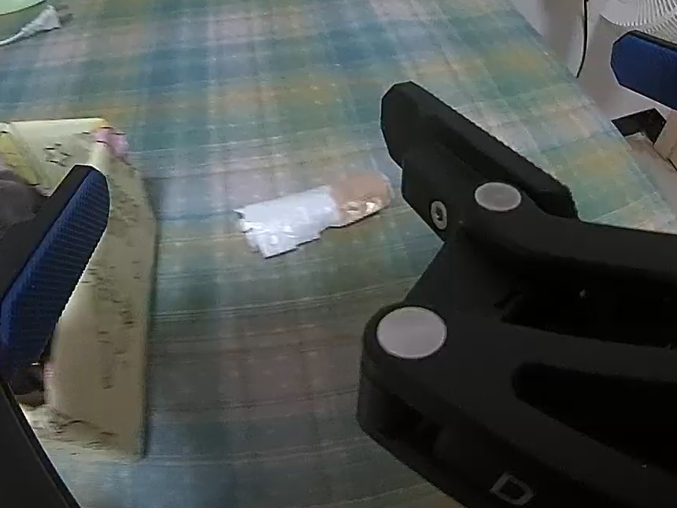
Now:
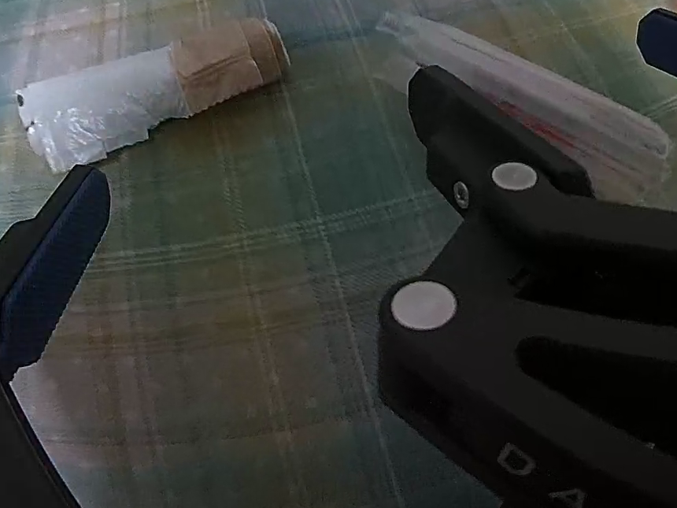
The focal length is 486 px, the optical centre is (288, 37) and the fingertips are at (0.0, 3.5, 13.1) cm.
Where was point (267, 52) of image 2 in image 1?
[384, 192]
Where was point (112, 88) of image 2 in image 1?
[299, 210]
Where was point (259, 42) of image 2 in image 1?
[380, 187]
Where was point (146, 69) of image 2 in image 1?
[317, 200]
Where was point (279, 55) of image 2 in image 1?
[390, 193]
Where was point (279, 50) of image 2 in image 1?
[390, 191]
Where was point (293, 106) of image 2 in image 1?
[395, 221]
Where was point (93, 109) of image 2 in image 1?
[289, 221]
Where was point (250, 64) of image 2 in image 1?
[377, 200]
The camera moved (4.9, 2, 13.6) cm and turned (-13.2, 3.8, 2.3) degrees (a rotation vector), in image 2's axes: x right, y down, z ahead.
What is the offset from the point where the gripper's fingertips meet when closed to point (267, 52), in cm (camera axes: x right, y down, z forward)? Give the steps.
Match in image 1: (384, 192)
Lens distortion: too large to triangulate
Estimated depth ≈ 16.5 cm
Right of the camera = (x - centre x) * depth / focal length = (267 - 288) * 16.5 / 486 = -0.7 cm
Down from the camera = (y - centre y) * depth / focal length = (52 - 37) * 16.5 / 486 = 0.5 cm
From the fingertips = (right, down, depth) - fingertips = (-0.7, 0.5, 16.5) - (0.0, 3.5, 13.1) = (-0.7, -3.0, 3.4) cm
If I closed now, would that point be between the fingertips? no
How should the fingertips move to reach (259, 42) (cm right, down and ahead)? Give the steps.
Match in image 1: (380, 187)
Lens distortion: too large to triangulate
Estimated depth ≈ 16.5 cm
Right of the camera = (x - centre x) * depth / focal length = (259 - 288) * 16.5 / 486 = -1.0 cm
Down from the camera = (y - centre y) * depth / focal length = (42 - 37) * 16.5 / 486 = 0.2 cm
From the fingertips = (right, down, depth) - fingertips = (-1.0, 0.2, 16.5) - (0.0, 3.5, 13.1) = (-1.0, -3.3, 3.4) cm
If I closed now, would that point be between the fingertips? no
